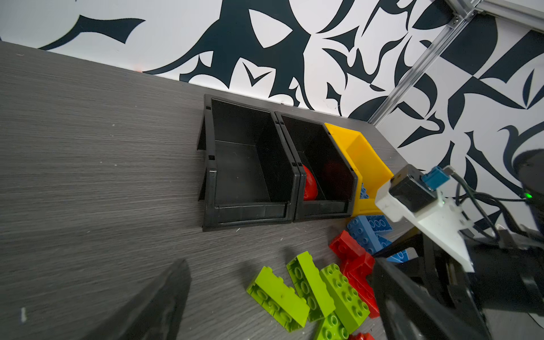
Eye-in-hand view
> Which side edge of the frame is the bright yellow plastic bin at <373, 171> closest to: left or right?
Right.
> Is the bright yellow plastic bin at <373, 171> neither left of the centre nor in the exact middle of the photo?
Yes.
